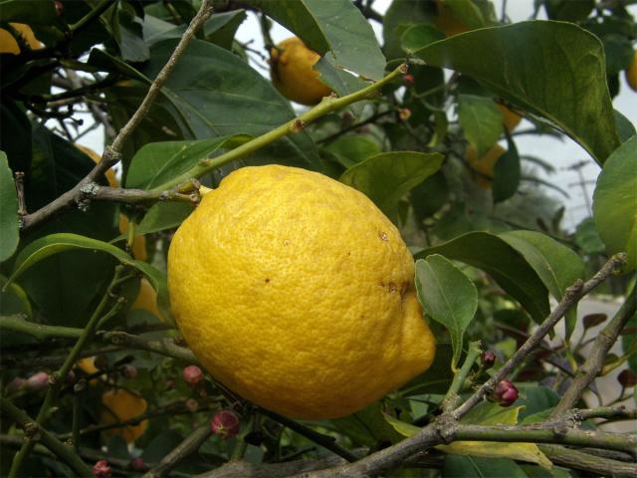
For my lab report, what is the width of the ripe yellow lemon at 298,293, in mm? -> 77 mm
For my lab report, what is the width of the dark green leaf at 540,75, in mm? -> 37 mm
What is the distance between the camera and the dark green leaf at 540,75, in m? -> 0.414 m
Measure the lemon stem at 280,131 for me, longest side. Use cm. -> 10.0 cm
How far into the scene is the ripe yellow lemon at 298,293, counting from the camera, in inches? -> 13.7 in
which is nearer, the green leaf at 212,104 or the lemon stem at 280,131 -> the lemon stem
